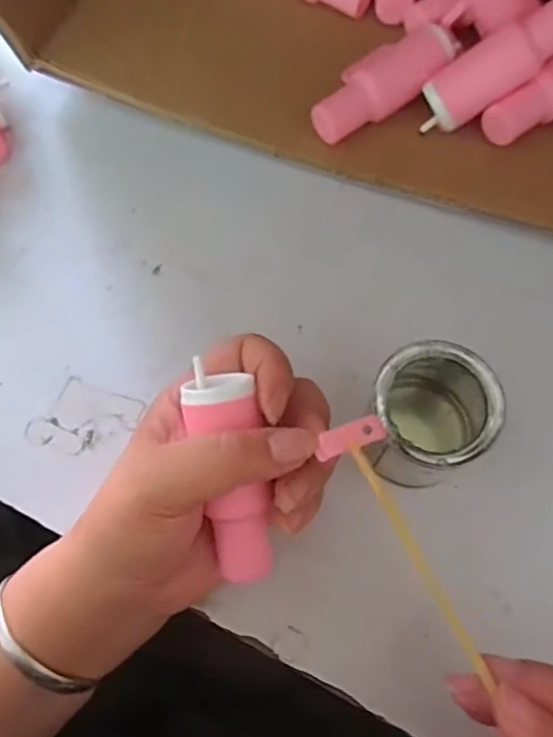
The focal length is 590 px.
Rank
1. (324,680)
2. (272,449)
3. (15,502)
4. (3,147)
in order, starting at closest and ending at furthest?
(272,449) < (324,680) < (15,502) < (3,147)

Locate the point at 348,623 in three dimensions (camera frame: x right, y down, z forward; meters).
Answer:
(0.033, 0.116, 0.270)

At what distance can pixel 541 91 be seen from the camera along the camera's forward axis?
1.007 ft

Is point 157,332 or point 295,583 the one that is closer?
point 295,583

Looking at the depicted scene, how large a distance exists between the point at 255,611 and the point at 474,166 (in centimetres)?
26.1

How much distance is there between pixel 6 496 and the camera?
0.955 feet

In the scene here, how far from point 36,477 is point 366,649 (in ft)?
0.575

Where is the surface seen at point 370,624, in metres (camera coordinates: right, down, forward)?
(0.043, 0.116, 0.269)

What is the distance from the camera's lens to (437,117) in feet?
1.052

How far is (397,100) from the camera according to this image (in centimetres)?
32.3

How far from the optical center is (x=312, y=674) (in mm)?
263

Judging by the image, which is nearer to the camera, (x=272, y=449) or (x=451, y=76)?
(x=272, y=449)

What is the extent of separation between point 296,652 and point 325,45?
377 millimetres

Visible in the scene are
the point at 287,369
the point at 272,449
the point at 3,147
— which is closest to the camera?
the point at 272,449

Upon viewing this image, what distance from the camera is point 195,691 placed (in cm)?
35.2

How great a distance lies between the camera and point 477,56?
0.306 meters

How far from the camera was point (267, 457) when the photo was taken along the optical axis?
0.211 metres

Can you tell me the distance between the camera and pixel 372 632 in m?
0.268

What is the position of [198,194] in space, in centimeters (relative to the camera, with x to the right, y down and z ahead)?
(-4.4, -9.9, 33.7)

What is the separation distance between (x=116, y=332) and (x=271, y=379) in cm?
12.5

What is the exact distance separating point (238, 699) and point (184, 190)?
11.80 inches

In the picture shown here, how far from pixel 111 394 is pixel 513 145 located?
253mm

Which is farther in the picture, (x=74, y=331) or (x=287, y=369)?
(x=74, y=331)
